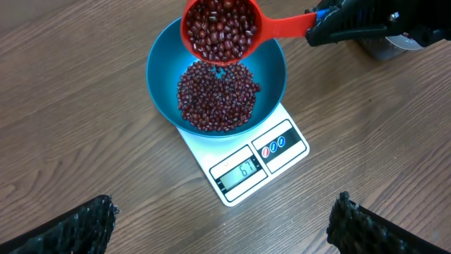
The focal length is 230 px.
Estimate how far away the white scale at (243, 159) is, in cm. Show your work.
Physical size ≈ 15.2 cm
Edges: (202, 169), (289, 115)
Apparent size = √((289 − 202)² + (169 − 115)²) = 102 px
Distance from the camera = focal length × physical size / apparent size = 230 × 15.2 / 102 = 34.3 cm
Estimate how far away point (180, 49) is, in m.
0.319
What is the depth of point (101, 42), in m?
0.389
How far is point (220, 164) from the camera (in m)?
0.325
